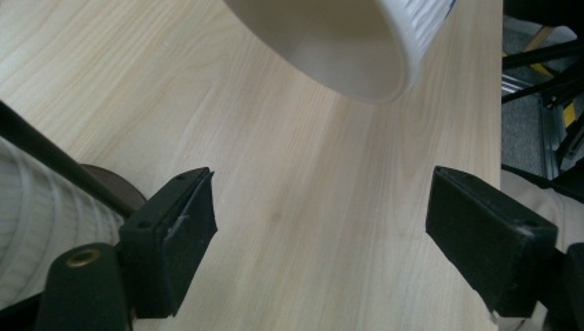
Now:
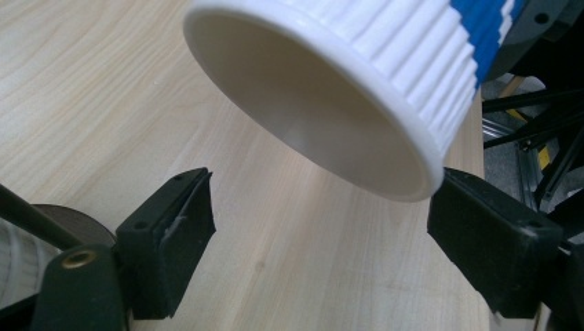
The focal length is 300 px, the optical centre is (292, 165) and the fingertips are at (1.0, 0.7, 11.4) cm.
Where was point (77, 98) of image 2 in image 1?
[92, 62]
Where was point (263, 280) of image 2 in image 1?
[280, 230]
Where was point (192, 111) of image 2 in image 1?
[204, 70]
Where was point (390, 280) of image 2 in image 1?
[402, 229]
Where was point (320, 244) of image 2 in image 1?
[334, 197]
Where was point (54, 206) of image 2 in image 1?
[83, 165]
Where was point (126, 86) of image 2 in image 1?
[137, 48]
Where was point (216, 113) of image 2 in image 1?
[228, 72]
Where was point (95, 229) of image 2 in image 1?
[122, 185]
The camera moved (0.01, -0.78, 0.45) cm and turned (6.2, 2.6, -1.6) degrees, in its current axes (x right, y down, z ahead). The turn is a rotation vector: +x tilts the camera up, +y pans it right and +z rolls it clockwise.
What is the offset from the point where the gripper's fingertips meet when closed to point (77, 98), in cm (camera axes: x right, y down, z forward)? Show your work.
In image 1: (92, 62)
Lens distortion: small
Corrected for the turn = (92, 62) rotated by (-6.2, -2.6, 1.6) degrees = (81, 89)
Shift in y = 89 - 98 = -9 px, too small to triangulate
Estimated depth ~ 21.4 cm
Right of the camera ~ -15.5 cm
Down from the camera ~ -4.8 cm
From the fingertips = (right, down, depth) - fingertips = (-15.5, -4.8, 21.4) - (1.0, 0.7, 11.4) = (-16.5, -5.5, 10.0) cm
Between the fingers? no
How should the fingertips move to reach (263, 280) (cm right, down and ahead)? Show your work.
In image 1: (280, 230)
Lens distortion: small
Corrected for the turn = (280, 230) rotated by (-6.2, -2.6, 1.6) degrees = (263, 265)
Shift in y = 265 - 280 = -15 px
Pixels from centre = 265 - 165 = 100 px
Depth = (focal length * move down - pixels from centre * move ahead) / shift = (300 * (-0.78) - 100 * 0.45) / (-15) = (-234 - 45) / (-15) = -279 / (-15) = 18.6 cm
Right of the camera = (x - centre x) * depth / focal length = (263 - 292) * 18.6 / 300 = -1.8 cm
Down from the camera = (y - centre y) * depth / focal length = (280 - 165) * 18.6 / 300 = 7.1 cm
From the fingertips = (right, down, depth) - fingertips = (-1.8, 7.1, 18.6) - (1.0, 0.7, 11.4) = (-2.8, 6.4, 7.2) cm
Between the fingers? no
